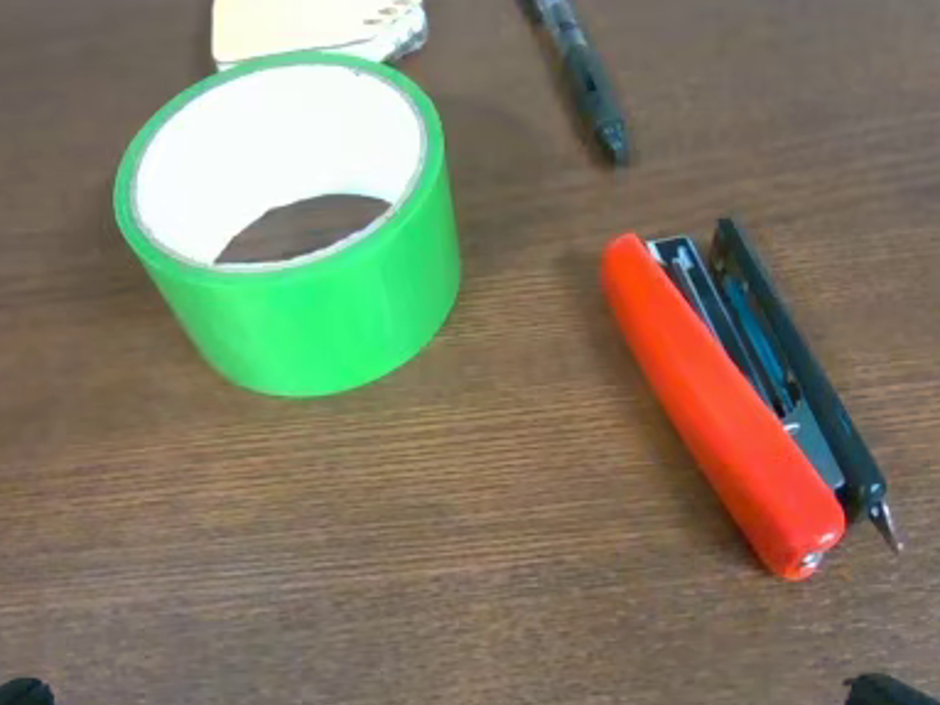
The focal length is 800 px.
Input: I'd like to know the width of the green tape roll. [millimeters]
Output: 80 millimeters
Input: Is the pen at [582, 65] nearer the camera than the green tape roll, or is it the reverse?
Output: The green tape roll
